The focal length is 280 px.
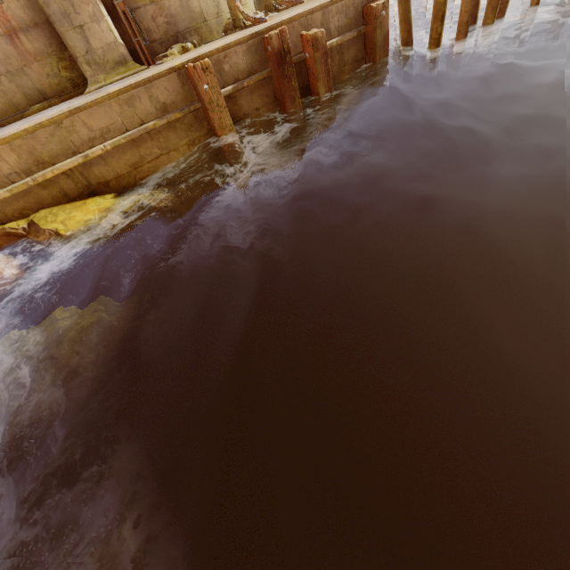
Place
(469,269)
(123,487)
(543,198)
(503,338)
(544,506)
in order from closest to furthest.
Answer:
(544,506) < (123,487) < (503,338) < (469,269) < (543,198)

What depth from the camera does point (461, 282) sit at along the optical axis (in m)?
3.42

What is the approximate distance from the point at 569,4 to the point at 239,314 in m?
9.73

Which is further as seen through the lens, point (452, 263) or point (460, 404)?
point (452, 263)

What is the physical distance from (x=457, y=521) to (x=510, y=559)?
323 mm

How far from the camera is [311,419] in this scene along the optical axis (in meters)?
2.82

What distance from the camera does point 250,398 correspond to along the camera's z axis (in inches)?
124

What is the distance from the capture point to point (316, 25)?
20.3ft

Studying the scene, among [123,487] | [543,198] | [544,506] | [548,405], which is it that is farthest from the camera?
[543,198]

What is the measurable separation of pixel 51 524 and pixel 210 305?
8.85ft

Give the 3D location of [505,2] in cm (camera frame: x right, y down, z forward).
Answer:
(499, -641, 646)

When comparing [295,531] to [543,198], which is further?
[543,198]

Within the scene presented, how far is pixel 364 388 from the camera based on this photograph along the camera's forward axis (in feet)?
9.48

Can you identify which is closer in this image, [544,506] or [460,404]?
[544,506]

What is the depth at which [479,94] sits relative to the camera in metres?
6.69

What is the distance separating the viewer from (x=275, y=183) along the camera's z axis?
6.41 m

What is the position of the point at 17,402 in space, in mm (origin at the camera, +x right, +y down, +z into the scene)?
(-3101, 1357, 3303)

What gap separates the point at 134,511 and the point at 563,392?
3.76 m

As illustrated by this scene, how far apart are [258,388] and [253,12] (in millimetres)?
9674

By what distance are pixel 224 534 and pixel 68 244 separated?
17.9 feet

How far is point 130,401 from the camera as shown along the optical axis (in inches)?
131

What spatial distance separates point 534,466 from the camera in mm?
2174

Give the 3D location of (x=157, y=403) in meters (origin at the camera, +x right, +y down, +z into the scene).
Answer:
(-1.51, 1.41, 3.38)
